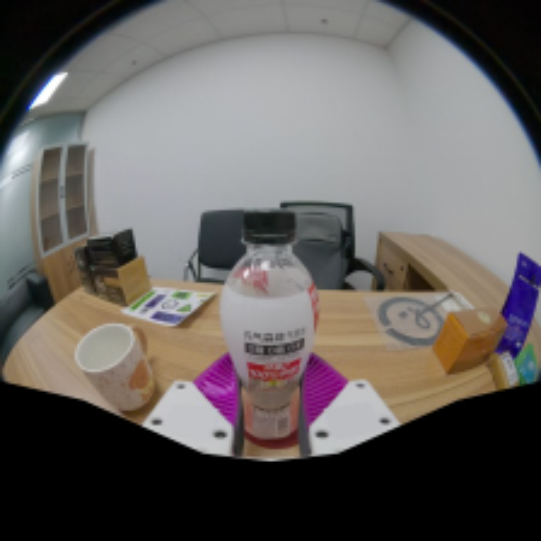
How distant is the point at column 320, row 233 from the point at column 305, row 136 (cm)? 81
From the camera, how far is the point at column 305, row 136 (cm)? 127
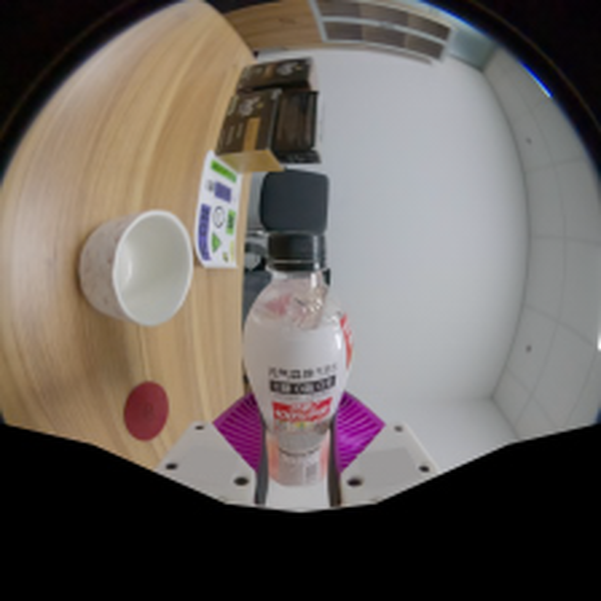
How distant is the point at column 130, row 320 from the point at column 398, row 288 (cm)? 158
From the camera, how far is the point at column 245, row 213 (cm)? 48
